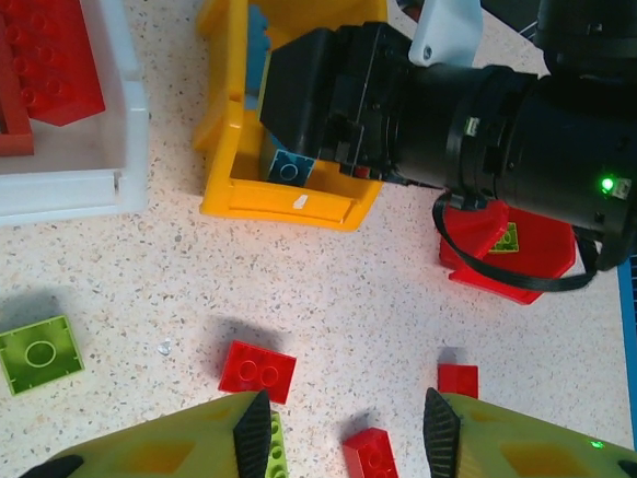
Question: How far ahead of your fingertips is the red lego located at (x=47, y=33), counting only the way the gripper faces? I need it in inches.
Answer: The red lego located at (x=47, y=33) is 6.7 inches ahead.

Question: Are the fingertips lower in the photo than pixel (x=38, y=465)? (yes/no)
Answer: No.

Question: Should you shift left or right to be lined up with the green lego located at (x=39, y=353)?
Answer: That's left.

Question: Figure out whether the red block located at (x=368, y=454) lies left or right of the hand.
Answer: From what I can see, right.

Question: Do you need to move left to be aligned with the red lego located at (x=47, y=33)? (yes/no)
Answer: yes

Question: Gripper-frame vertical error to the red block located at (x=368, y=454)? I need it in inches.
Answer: The TCP, moving up or down in the tool frame to center on the red block located at (x=368, y=454), needs to go 8.1 inches down.

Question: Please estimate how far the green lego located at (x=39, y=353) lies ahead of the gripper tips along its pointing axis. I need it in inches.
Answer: I'd say 3.9 inches.

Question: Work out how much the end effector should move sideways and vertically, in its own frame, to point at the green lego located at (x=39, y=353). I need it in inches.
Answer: To line the gripper up with the green lego located at (x=39, y=353) in its own frame, it should move 6.2 inches left and 2.7 inches down.

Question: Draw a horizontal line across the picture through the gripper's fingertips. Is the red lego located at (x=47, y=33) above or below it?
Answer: In the picture, the red lego located at (x=47, y=33) is above the gripper's fingertips.

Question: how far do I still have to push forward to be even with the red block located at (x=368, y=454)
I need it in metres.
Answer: 0.150 metres forward.

